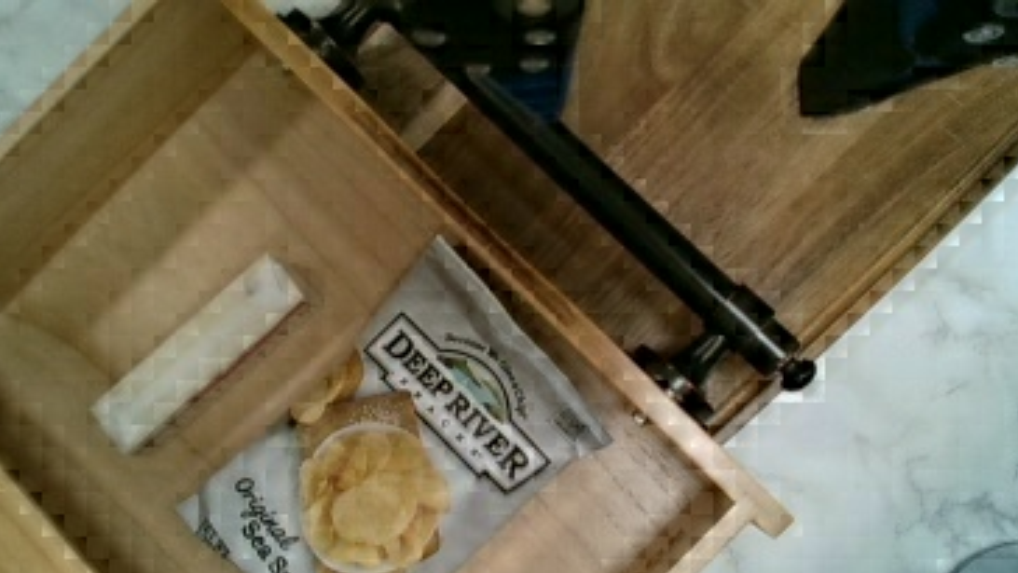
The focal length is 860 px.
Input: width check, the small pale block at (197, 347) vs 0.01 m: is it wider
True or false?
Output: true
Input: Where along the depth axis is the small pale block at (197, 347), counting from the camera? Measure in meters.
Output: 0.41 m
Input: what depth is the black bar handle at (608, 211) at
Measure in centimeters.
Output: 38 cm
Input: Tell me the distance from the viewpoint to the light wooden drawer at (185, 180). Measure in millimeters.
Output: 457 mm
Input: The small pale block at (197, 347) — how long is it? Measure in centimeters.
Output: 11 cm
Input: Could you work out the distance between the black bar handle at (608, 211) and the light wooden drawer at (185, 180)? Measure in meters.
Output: 0.23 m
